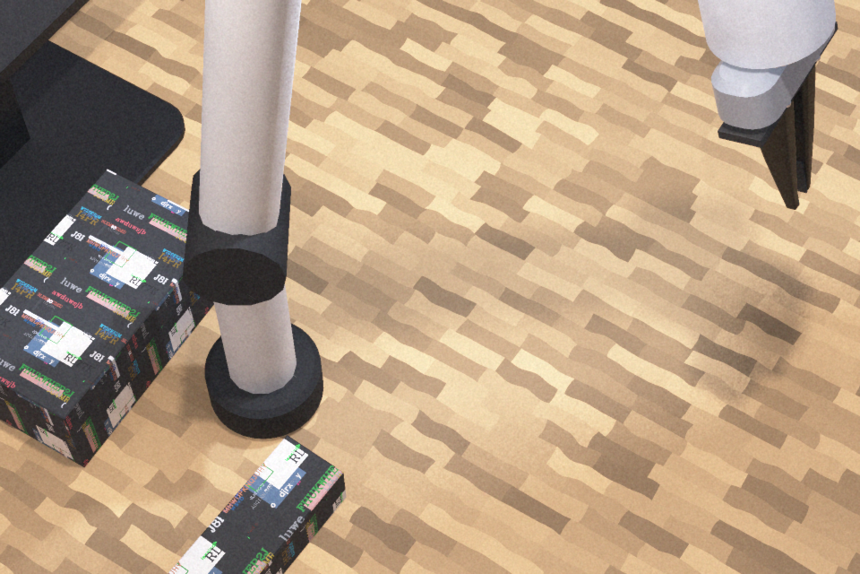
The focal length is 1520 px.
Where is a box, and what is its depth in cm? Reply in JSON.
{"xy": [95, 317], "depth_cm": 96.2}
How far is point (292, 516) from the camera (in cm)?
91.8
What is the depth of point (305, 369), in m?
0.977
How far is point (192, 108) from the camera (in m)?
1.142
